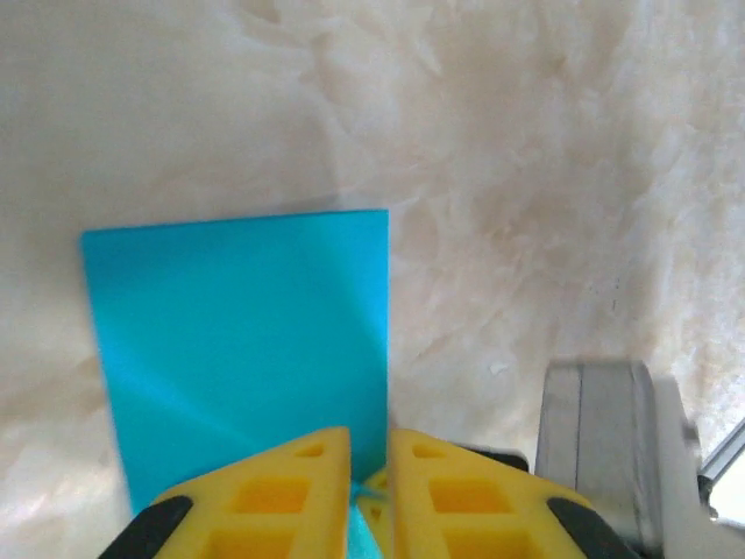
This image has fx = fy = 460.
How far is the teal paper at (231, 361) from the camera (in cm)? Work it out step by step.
Physical size ≈ 10.1 cm
Endpoints: (103, 372), (385, 349)
Apparent size = sqrt((385 - 103)^2 + (372 - 349)^2) = 283 px
Depth = focal length * physical size / apparent size = 460 * 10.1 / 283 = 16.4 cm
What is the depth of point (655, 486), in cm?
9.4
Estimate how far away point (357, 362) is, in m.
0.181
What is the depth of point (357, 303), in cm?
17.7
